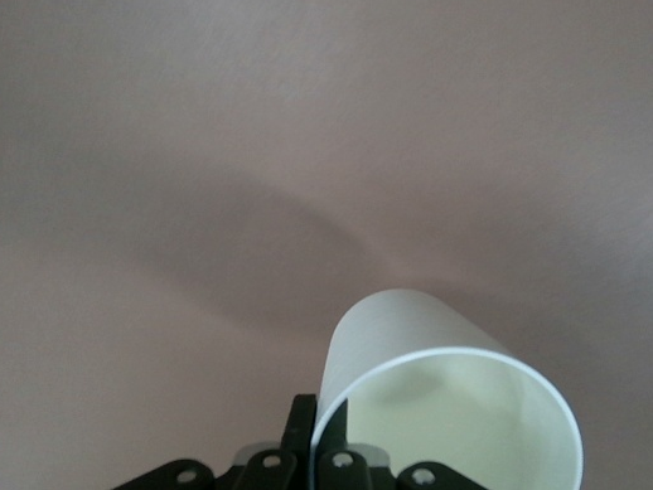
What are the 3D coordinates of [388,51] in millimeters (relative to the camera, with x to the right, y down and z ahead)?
(29, -90, 227)

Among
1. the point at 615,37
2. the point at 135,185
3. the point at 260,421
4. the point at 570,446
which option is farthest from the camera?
the point at 260,421

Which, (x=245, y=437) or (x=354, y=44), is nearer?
(x=354, y=44)

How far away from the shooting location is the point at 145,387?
285 mm

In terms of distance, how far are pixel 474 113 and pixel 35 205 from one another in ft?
0.755

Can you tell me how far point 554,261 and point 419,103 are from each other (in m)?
0.104

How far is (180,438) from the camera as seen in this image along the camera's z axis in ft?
0.953

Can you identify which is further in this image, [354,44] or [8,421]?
[8,421]

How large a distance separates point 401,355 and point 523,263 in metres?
0.147

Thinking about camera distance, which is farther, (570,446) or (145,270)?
(145,270)

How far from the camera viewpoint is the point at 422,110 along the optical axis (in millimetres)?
231

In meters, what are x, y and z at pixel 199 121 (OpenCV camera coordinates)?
(-0.062, -0.061, 0.244)

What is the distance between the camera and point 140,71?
0.242m

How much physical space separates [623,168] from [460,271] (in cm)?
9.2

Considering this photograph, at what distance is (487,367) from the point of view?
19.4cm

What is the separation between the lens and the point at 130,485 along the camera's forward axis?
4.32 inches

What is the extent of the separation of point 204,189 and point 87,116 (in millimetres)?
68

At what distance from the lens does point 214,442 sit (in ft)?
0.947

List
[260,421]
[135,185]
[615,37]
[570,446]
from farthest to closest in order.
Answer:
[260,421], [135,185], [615,37], [570,446]

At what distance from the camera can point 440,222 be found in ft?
0.797

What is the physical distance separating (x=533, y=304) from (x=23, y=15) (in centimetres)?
28.9

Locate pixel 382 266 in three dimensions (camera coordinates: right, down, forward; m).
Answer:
(0.029, 0.011, 0.252)

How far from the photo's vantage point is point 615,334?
247 mm
